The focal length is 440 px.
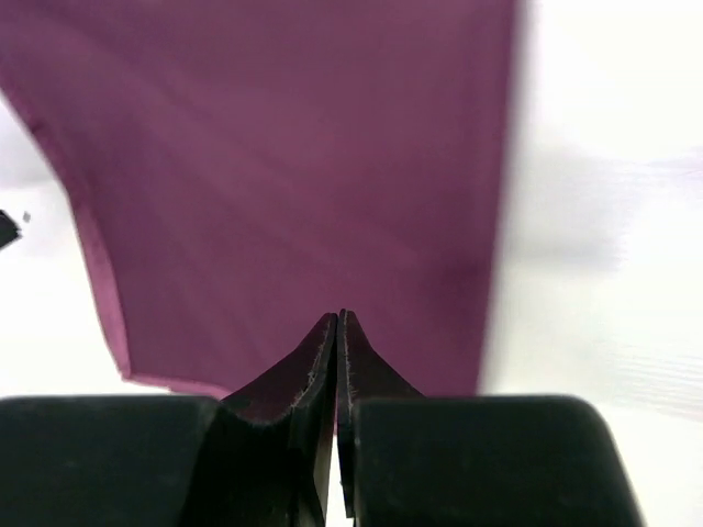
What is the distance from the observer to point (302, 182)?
199mm

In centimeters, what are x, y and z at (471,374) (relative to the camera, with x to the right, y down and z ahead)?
(5.5, 5.0, 20.1)

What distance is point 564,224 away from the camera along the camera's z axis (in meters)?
0.16

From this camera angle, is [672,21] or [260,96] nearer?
[672,21]

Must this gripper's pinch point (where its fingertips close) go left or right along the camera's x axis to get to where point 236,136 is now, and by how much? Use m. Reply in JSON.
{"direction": "left", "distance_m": 0.050}

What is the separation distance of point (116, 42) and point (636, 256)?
0.824 ft

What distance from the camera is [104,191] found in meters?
0.26

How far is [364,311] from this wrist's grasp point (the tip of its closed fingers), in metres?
0.06

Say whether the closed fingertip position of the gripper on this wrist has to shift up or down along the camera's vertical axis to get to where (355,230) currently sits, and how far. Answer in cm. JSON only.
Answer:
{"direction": "up", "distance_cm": 3.6}

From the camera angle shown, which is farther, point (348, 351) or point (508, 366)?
point (508, 366)

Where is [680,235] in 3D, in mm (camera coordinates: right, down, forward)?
(111, -11, 146)

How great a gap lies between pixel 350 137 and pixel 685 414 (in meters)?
0.17

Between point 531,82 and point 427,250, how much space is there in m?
0.07

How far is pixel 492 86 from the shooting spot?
0.15 metres

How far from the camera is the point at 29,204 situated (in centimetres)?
30.7

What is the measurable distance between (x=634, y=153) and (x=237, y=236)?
0.18m

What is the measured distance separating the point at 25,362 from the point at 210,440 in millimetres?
499

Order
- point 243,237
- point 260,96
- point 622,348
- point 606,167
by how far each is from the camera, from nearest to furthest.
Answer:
point 606,167 → point 622,348 → point 260,96 → point 243,237

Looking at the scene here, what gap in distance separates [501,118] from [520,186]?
0.085 ft

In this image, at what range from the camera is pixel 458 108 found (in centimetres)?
15.9

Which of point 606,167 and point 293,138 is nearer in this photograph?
point 606,167

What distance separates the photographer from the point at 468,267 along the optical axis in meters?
0.18

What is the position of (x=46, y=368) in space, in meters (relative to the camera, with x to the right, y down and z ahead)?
(-0.287, 0.095, 0.401)

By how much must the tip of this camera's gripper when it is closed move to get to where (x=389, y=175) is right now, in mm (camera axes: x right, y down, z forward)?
(20, -57, 30)

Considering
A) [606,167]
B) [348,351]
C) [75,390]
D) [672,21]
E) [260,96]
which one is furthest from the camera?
[75,390]

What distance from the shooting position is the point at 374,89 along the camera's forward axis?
0.551 feet

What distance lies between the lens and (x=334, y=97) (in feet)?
0.58
